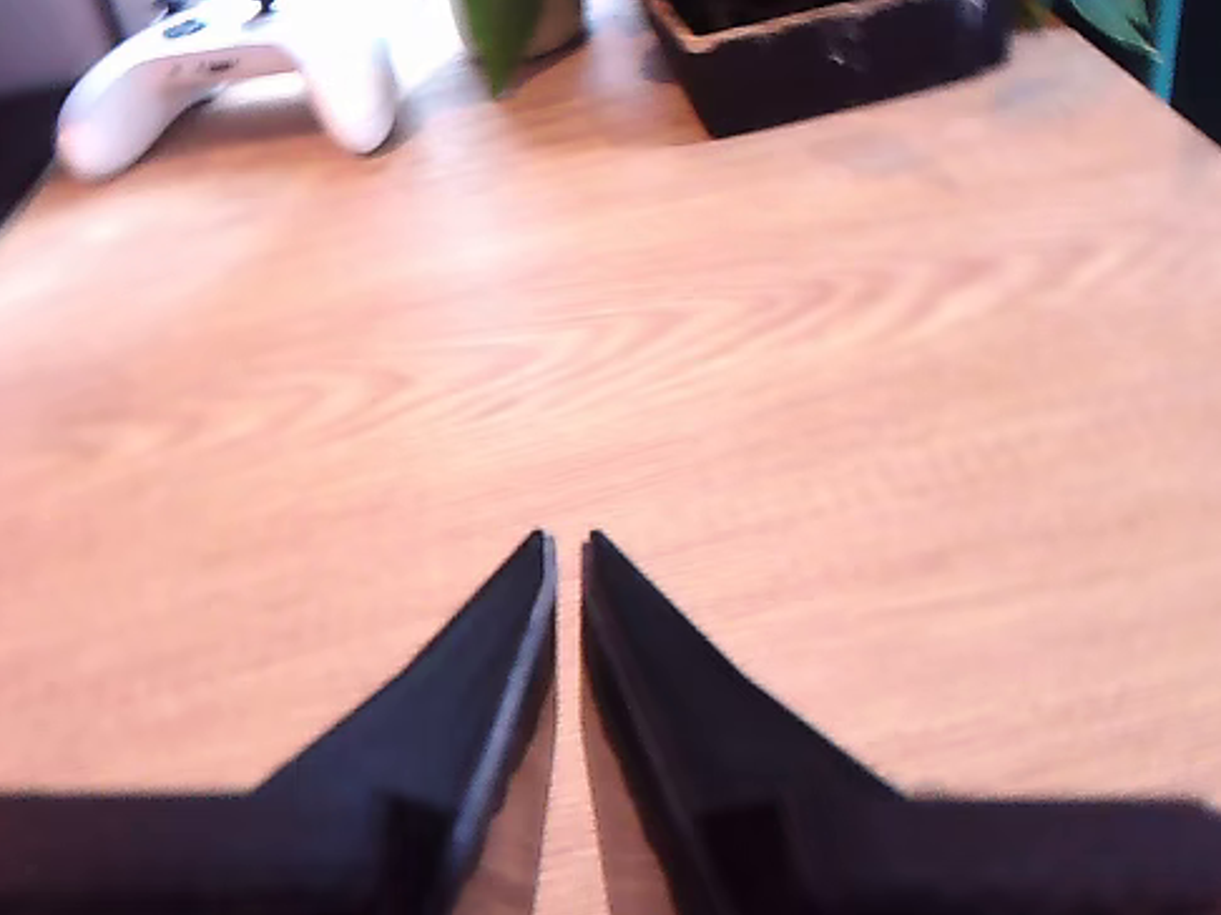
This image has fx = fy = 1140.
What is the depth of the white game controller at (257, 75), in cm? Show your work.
Real size ≈ 14.6 cm
Endpoints: (68, 94), (389, 63)
Apparent size = √((389 - 68)² + (94 - 63)²) = 322 px
Distance = focal length · real size / apparent size = 1140 · 14.6 / 322 = 51.7 cm
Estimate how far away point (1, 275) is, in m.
0.46
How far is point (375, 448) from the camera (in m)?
0.33
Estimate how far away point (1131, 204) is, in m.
0.35
